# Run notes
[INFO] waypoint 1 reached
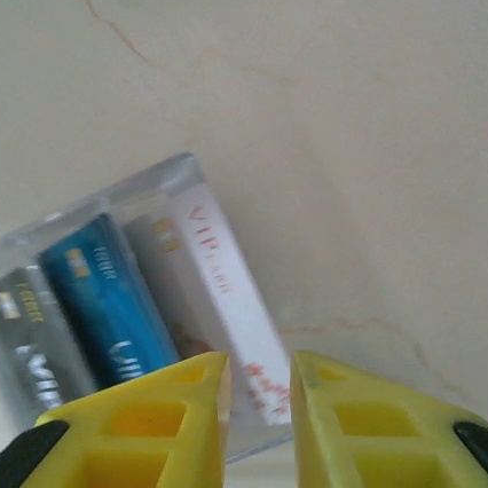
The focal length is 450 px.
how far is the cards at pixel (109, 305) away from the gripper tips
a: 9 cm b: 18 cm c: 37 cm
a: 9 cm
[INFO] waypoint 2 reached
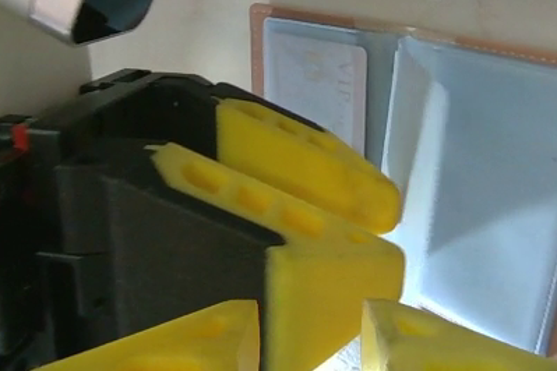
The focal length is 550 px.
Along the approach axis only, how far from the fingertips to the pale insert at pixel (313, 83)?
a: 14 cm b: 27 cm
a: 14 cm
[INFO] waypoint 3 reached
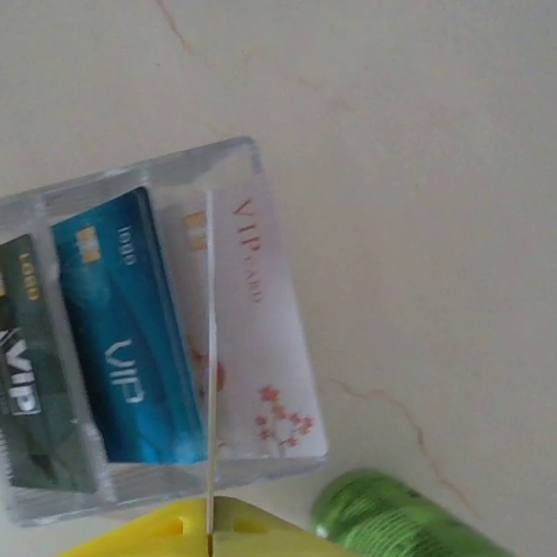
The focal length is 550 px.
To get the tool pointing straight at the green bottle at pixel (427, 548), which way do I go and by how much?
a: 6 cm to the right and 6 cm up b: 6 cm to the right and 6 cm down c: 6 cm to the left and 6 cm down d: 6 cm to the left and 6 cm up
b: 6 cm to the right and 6 cm down
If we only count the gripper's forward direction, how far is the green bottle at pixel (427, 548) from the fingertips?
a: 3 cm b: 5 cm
b: 5 cm
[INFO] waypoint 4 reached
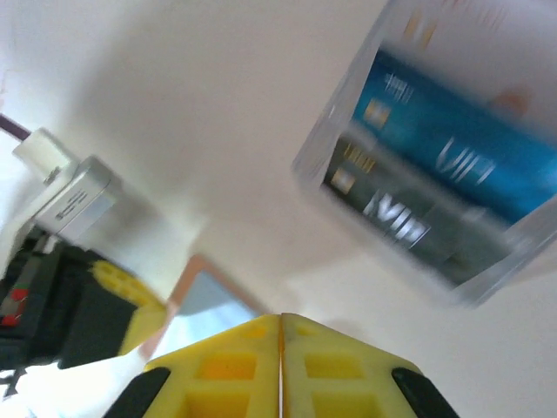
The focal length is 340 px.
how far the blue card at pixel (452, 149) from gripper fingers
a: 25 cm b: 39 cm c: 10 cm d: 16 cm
c: 10 cm
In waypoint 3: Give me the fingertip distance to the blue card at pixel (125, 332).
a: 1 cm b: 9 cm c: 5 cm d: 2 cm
b: 9 cm
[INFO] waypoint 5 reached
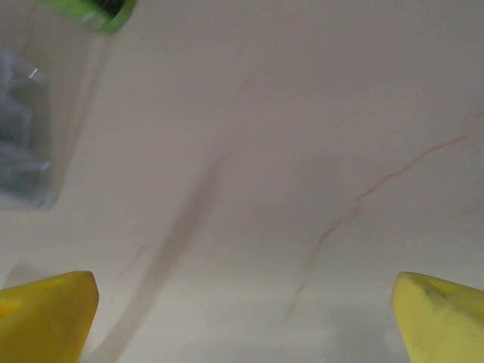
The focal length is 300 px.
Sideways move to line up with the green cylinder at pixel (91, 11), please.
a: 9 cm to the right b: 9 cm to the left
b: 9 cm to the left
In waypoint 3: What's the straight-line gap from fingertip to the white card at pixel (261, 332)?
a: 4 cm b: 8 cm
b: 8 cm
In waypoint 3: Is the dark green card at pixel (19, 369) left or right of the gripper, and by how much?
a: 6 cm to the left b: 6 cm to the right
a: 6 cm to the left
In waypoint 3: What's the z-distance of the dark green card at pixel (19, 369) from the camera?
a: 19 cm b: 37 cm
a: 19 cm
